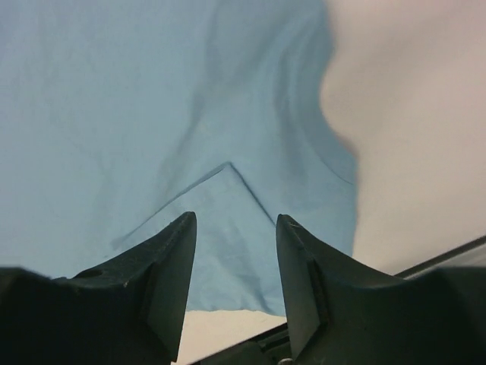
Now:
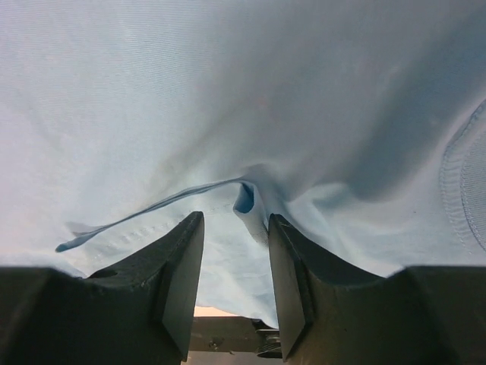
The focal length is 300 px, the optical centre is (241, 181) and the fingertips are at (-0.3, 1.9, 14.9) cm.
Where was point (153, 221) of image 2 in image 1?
[163, 221]
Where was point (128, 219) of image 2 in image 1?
[147, 221]
